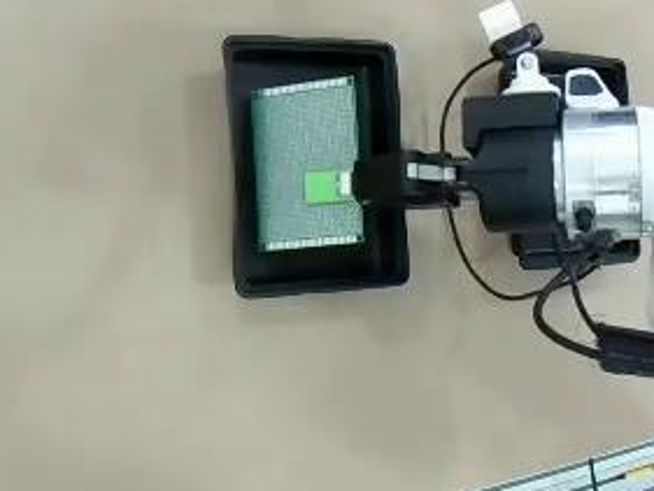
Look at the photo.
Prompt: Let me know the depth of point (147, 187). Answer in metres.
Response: 0.599m

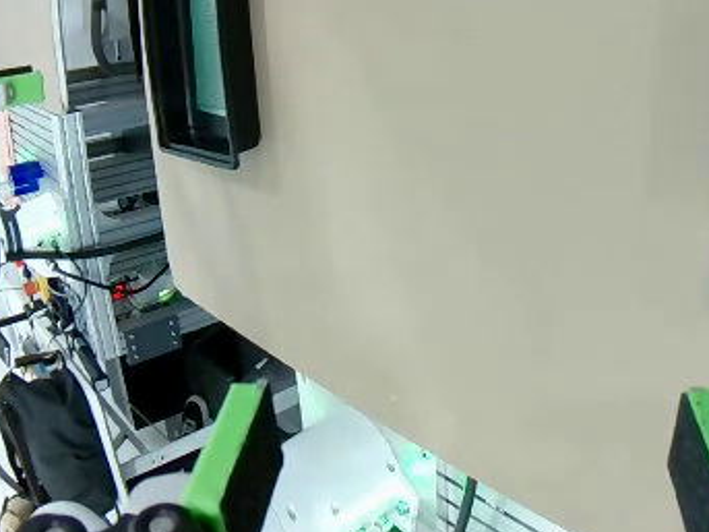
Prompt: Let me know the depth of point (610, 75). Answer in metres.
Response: 0.294m

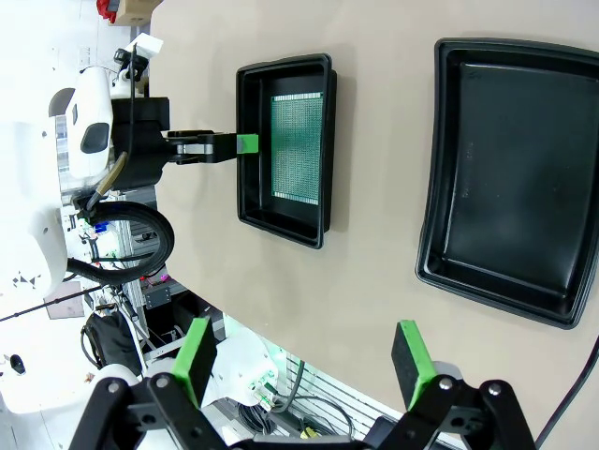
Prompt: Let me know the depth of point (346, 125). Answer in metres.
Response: 0.313m

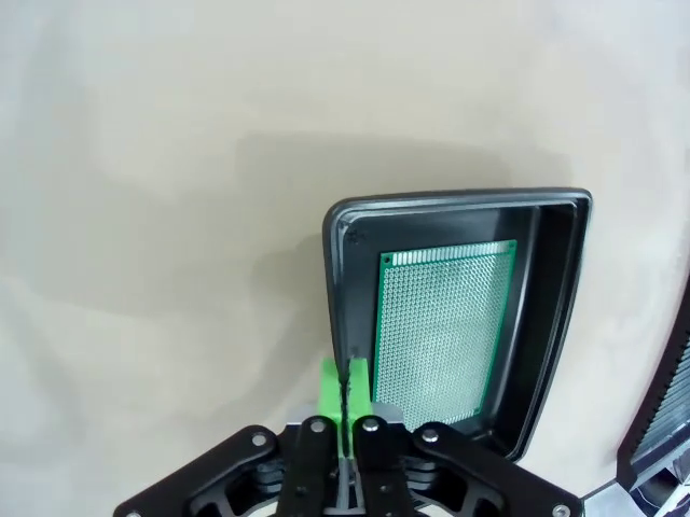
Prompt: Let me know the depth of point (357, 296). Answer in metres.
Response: 0.172m

